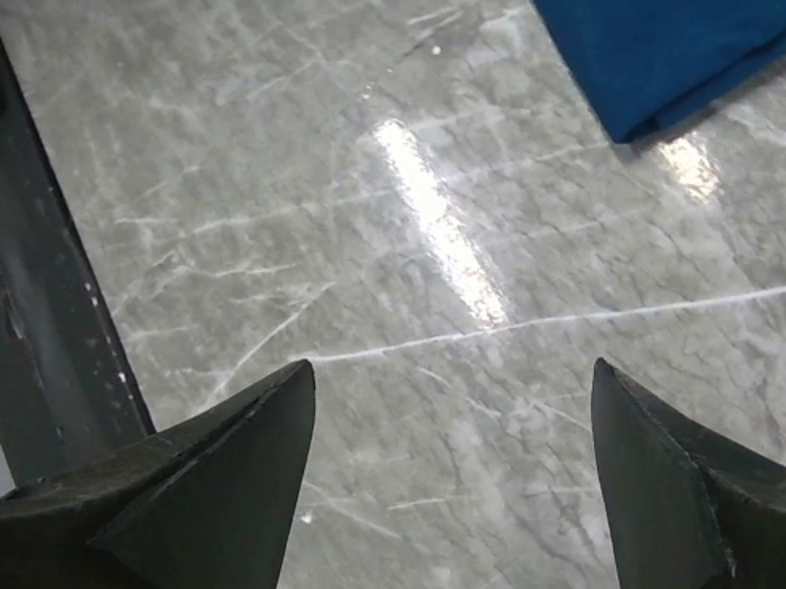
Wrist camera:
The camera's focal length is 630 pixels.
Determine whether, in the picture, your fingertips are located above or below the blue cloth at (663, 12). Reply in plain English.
The fingertips appear below the blue cloth at (663, 12) in the picture.
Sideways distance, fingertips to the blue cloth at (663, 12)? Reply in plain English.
To line the gripper up with the blue cloth, it needs to move 81mm right.
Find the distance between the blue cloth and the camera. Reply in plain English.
Seen from the camera, the blue cloth lies at a depth of 251mm.
